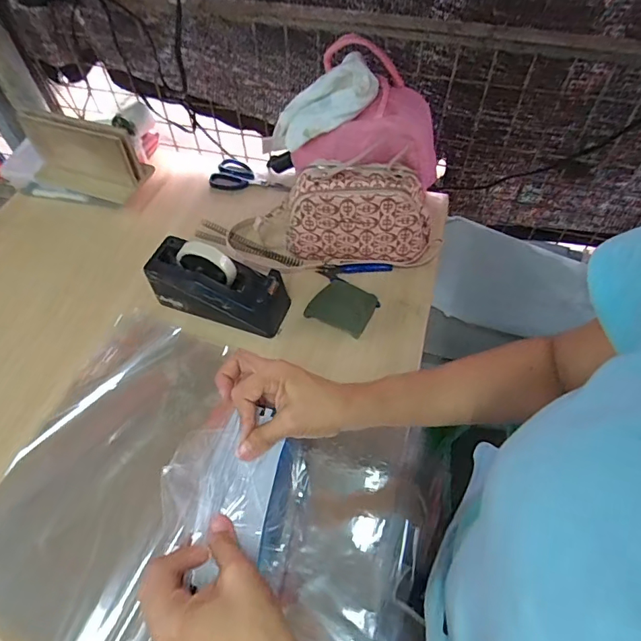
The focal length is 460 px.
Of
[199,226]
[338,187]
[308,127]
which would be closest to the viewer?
[338,187]

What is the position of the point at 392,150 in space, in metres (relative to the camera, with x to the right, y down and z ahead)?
(0.114, -0.274, 0.725)

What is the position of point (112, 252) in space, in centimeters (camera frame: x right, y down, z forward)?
(-37.3, -12.4, 81.3)

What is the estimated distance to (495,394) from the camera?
0.403m

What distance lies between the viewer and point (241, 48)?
0.807 m

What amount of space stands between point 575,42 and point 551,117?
152mm

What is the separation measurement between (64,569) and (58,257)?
0.509 m

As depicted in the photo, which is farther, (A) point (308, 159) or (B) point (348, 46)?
(A) point (308, 159)

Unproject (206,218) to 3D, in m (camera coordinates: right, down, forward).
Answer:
(-0.220, -0.199, 0.875)

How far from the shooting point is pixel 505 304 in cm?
103.6

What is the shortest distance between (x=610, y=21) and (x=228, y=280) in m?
0.697

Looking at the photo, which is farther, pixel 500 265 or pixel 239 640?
pixel 500 265

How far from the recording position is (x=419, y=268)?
0.783m

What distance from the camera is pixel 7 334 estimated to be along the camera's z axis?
2.383 feet

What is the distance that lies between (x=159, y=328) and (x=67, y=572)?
337mm

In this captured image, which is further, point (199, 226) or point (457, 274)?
point (457, 274)

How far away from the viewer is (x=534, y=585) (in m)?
0.220

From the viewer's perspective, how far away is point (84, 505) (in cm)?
59.0

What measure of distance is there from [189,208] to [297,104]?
28.6 centimetres

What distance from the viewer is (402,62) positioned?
0.766 metres

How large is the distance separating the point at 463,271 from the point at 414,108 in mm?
393

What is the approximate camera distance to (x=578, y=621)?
201mm

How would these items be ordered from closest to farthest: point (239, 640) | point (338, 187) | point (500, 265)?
point (239, 640)
point (338, 187)
point (500, 265)
